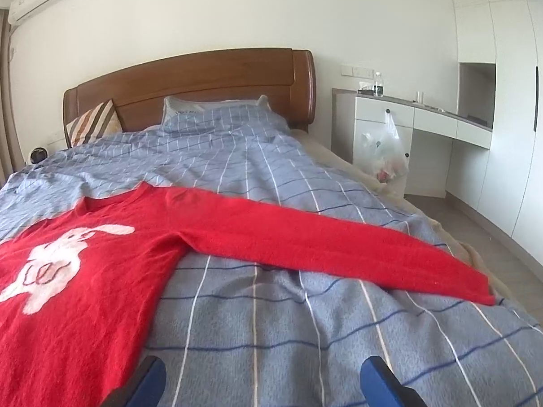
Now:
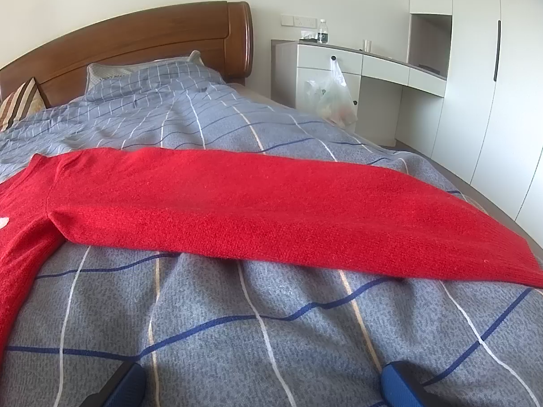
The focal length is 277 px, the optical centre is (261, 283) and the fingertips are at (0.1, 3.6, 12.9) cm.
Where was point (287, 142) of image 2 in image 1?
[334, 206]
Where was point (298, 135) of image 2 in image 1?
[342, 201]
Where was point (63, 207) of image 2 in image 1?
[186, 229]
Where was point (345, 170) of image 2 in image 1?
[366, 228]
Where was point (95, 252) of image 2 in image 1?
[214, 259]
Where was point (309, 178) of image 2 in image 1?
[346, 232]
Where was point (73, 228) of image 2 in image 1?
[200, 244]
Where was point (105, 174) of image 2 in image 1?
[210, 211]
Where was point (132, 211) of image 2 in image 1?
[242, 240]
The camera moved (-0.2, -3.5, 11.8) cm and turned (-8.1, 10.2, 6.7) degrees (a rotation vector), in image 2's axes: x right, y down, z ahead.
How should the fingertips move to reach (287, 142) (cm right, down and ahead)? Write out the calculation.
In image 1: (334, 206)
Lens distortion: too large to triangulate
Depth ≈ 21.1 cm
Right of the camera ≈ 2.2 cm
Down from the camera ≈ -11.9 cm
Offset = (right, down, depth) − fingertips = (2.2, -11.9, 21.1) − (0.1, 3.6, 12.9) = (2.1, -15.5, 8.2) cm
Is that point where the fingertips would close? no
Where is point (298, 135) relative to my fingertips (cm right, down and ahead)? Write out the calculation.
In image 1: (342, 201)
Lens distortion: too large to triangulate
Depth ≈ 21.6 cm
Right of the camera ≈ 3.2 cm
Down from the camera ≈ -12.9 cm
Offset = (right, down, depth) − fingertips = (3.2, -12.9, 21.6) − (0.1, 3.6, 12.9) = (3.1, -16.5, 8.7) cm
Is that point where the fingertips would close? no
